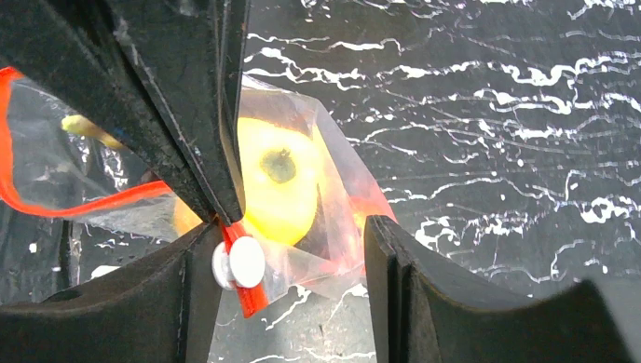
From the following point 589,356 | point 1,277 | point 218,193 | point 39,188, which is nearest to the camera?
point 589,356

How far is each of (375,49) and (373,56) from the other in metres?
0.01

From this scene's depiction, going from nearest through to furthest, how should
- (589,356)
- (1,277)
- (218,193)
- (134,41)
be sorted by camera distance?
(589,356) → (134,41) → (218,193) → (1,277)

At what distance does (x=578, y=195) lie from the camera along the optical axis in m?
0.44

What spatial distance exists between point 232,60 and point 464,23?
45.7cm

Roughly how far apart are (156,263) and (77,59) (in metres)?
0.05

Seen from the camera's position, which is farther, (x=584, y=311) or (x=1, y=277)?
(x=1, y=277)

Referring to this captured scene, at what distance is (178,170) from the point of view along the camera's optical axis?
103 millimetres

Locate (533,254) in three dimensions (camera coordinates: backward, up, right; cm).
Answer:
(-41.0, -7.4, 21.6)

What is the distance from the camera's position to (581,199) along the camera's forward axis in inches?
17.22

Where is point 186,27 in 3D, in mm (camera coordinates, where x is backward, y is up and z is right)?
(-72, 28, -24)

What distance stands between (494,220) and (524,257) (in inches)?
1.82

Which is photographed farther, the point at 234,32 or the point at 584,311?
the point at 234,32

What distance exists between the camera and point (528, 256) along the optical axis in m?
0.41

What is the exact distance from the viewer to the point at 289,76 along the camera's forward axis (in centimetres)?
43.7

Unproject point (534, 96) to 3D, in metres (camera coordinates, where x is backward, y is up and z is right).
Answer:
(-0.473, 0.101, 0.252)

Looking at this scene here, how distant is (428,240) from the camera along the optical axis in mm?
399

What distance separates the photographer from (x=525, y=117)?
0.46 meters

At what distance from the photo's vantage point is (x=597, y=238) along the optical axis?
1.396ft

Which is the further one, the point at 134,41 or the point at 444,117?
the point at 444,117

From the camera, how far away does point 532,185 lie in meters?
0.43

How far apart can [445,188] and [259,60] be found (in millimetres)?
242

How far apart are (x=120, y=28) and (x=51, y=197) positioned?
0.36m
